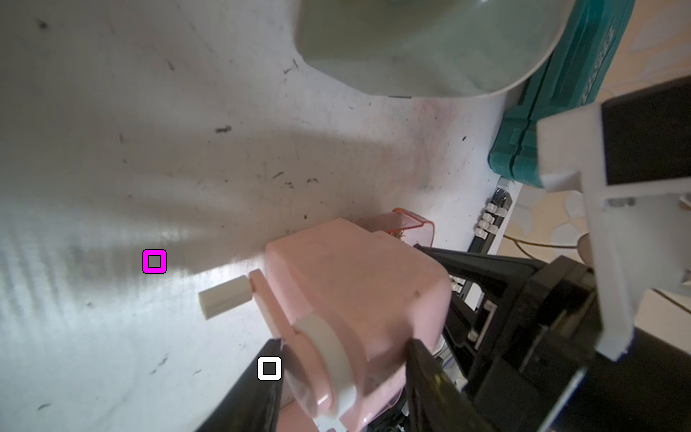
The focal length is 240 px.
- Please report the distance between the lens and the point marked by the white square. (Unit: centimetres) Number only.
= 7.9
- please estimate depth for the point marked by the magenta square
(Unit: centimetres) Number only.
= 9.7
